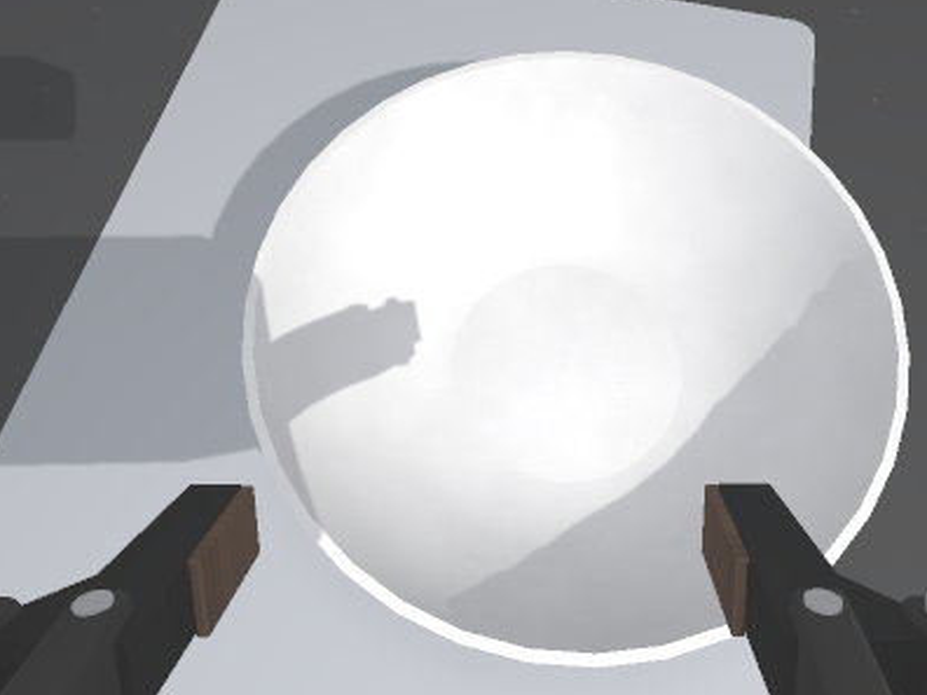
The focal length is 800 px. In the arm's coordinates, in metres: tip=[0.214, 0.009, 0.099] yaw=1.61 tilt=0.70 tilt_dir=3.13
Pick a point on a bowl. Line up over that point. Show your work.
Bowl: pixel (567, 352)
Where the gripper would land if it went straight down: (489, 583)
Offset right in the picture: about 0.026 m
Offset up in the picture: about 0.079 m
Picture right, in the arm's axes = (cos(yaw), sin(yaw)) = (cos(1.61), sin(1.61)) = (-0.039, 0.999)
Picture up, in the arm's axes = (-sin(yaw), cos(yaw)) = (-0.999, -0.039)
Move = offset right * picture right + offset up * picture up = 0.026 * (-0.039, 0.999) + 0.079 * (-0.999, -0.039) = (-0.080, 0.023) m
Goal = tip + move = (0.214, 0.009) + (-0.080, 0.023) = (0.134, 0.032) m
Distance to move = sqrt((-0.080)^2 + 0.023^2) = 0.083 m
Lined up before moving (within 0.02 m)? 0.083 >= 0.02, so no
